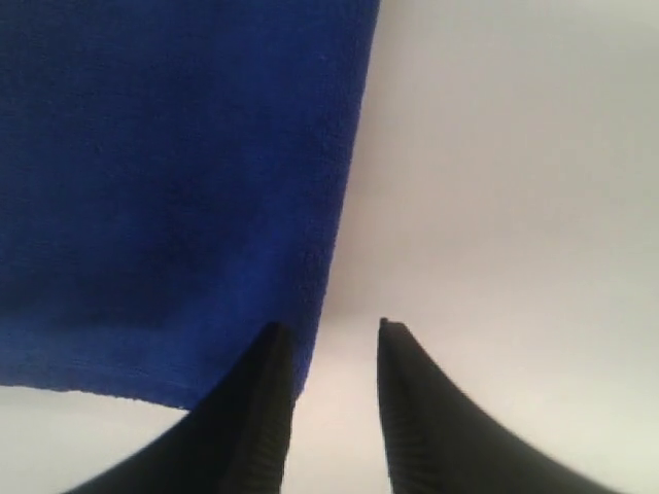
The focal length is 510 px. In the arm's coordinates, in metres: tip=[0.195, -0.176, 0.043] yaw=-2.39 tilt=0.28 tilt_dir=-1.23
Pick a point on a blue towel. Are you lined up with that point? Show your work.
Blue towel: at (177, 133)
Where the gripper would land: (324, 328)
Gap right in the image: about -0.039 m
Gap up in the image: about 0.054 m
Image right, in the arm's axes = (cos(yaw), sin(yaw)) = (cos(-2.39), sin(-2.39)) = (-0.731, -0.683)
Image up, in the arm's axes = (-sin(yaw), cos(yaw)) = (0.683, -0.731)
Move = gap right * image right + gap up * image up = -0.039 * (-0.731, -0.683) + 0.054 * (0.683, -0.731) = (0.065, -0.013) m
Goal = tip + move = (0.195, -0.176) + (0.065, -0.013) = (0.260, -0.189) m
Distance to move = sqrt(0.065^2 + (-0.013)^2) = 0.066 m
Lined up (within 0.02 m)? 0.066 >= 0.02, so no
